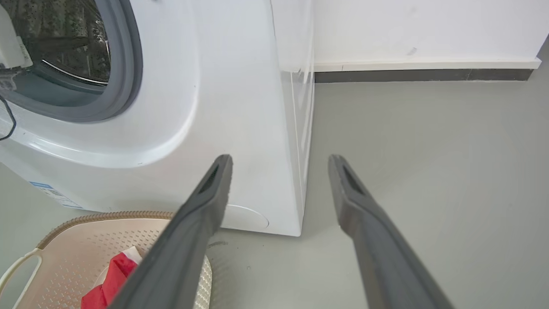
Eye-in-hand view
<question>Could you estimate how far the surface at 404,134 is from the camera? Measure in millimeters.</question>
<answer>Approx. 665 millimeters.</answer>
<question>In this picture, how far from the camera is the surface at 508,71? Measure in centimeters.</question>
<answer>Approx. 72.3 centimeters.</answer>
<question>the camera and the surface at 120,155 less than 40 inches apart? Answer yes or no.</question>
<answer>Yes.</answer>
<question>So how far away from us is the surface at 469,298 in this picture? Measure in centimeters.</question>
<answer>Approx. 40.3 centimeters.</answer>
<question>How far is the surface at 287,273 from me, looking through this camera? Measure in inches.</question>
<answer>Approx. 18.6 inches.</answer>
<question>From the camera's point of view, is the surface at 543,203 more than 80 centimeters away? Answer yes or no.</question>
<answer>No.</answer>
